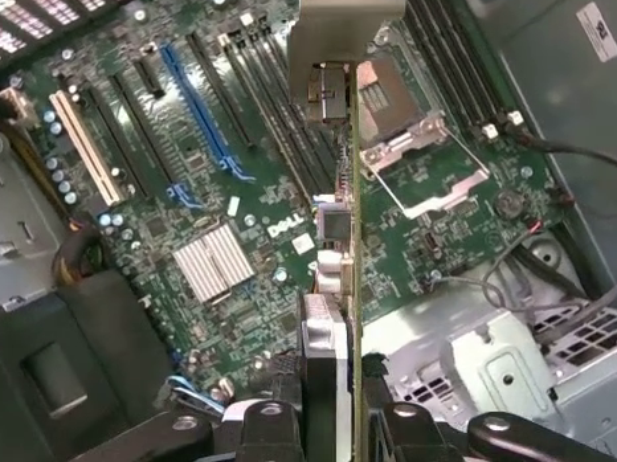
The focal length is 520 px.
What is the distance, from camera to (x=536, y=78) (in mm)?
347

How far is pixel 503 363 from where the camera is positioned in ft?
1.003

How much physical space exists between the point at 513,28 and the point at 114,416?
33.5 centimetres

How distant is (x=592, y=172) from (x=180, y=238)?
28.2cm

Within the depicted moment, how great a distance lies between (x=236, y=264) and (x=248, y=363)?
2.91 inches

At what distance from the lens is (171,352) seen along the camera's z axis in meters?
0.375

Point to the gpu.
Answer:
(332, 291)

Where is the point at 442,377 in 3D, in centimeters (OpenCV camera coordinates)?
(10.0, 10.9, 39.1)

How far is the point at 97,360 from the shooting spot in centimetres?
26.0

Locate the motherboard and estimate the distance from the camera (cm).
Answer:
[205, 196], 37.1 cm

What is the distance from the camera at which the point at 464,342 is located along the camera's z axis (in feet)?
1.004

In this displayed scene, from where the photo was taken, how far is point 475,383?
0.307m

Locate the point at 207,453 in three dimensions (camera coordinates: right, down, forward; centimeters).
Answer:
(-1.9, 4.2, 9.9)

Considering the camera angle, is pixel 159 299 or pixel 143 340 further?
pixel 159 299

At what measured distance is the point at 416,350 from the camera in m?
0.399

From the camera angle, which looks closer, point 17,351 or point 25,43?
point 17,351

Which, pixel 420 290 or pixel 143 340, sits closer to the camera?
pixel 143 340

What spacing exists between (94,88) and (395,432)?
337mm

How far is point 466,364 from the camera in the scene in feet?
1.004

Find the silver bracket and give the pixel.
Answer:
(340, 12)
